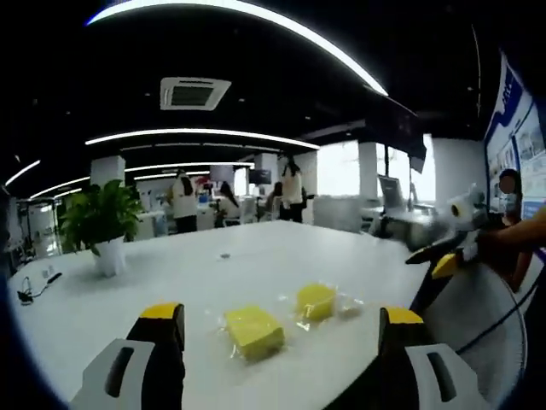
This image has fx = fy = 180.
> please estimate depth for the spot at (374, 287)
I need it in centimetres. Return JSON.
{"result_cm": 39.8}
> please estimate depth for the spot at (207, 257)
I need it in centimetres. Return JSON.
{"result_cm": 64.5}
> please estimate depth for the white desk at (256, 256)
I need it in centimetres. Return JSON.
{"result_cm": 65.6}
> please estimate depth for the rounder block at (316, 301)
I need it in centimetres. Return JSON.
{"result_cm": 30.8}
